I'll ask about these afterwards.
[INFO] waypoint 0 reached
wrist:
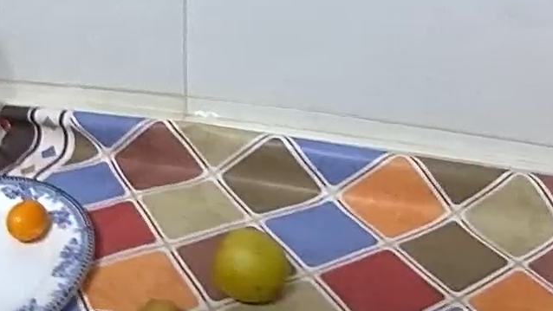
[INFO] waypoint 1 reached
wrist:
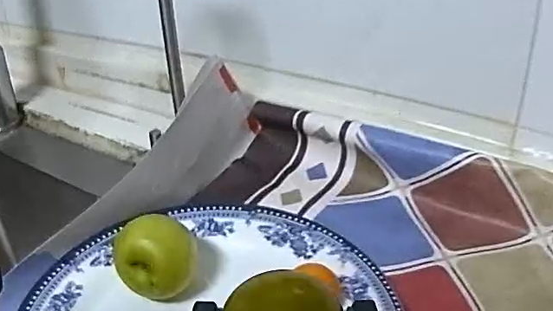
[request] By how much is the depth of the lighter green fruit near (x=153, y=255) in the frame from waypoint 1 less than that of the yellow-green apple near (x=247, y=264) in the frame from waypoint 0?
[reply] 4.8 cm
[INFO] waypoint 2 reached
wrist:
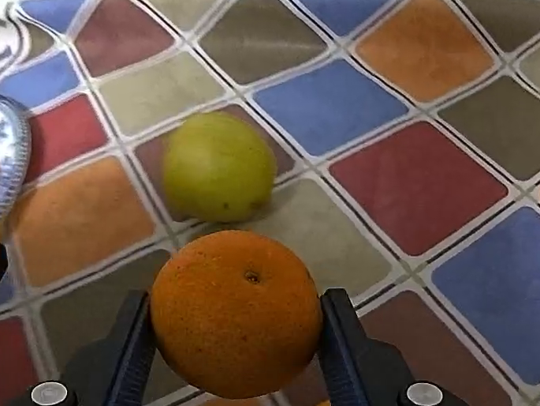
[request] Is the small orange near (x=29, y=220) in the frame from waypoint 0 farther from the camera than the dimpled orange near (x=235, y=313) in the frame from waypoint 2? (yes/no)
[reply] yes
